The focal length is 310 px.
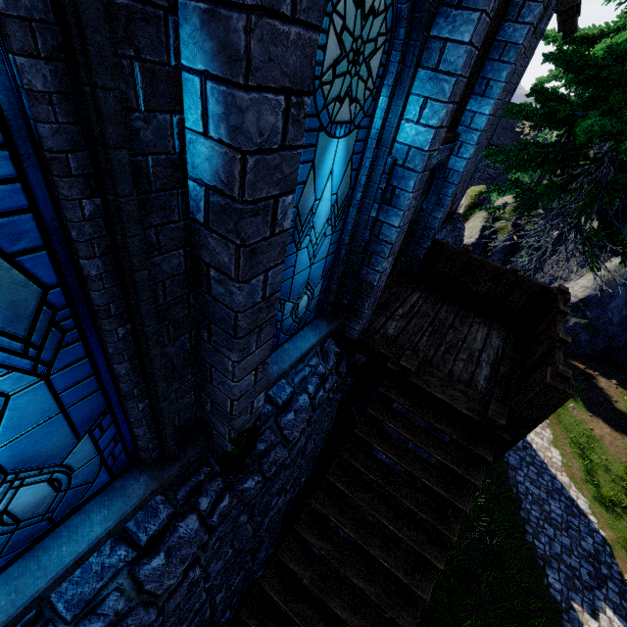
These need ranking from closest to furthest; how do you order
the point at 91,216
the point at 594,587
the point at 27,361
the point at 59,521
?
the point at 91,216
the point at 27,361
the point at 59,521
the point at 594,587

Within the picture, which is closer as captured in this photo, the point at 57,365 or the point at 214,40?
the point at 214,40

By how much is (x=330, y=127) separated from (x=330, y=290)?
2297 mm

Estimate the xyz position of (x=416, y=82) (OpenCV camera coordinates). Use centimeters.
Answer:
(113, -253, 344)

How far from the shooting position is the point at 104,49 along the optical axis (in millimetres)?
1086

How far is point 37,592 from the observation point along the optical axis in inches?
85.4

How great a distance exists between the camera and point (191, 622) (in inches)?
161

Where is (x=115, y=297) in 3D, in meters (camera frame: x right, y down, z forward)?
(-1.08, -0.09, 1.71)

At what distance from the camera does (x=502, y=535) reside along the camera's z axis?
11.1 m

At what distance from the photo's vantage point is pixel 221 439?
319 centimetres

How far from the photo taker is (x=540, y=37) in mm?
8094

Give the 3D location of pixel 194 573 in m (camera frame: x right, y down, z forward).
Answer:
(-1.31, 2.86, 3.44)

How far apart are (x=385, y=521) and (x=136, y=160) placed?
487 centimetres

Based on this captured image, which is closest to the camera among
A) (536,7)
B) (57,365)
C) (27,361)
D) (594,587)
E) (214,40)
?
(214,40)

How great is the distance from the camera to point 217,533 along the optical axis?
11.8 feet

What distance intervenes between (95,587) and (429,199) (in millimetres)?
7317

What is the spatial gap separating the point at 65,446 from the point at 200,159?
78.6 inches

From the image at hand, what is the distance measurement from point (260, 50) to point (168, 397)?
2.21 meters

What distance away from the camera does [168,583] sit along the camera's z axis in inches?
120

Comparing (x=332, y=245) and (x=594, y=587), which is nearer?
(x=332, y=245)

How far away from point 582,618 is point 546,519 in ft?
9.11

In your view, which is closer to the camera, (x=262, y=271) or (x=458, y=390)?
(x=262, y=271)

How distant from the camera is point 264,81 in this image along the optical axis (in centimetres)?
130
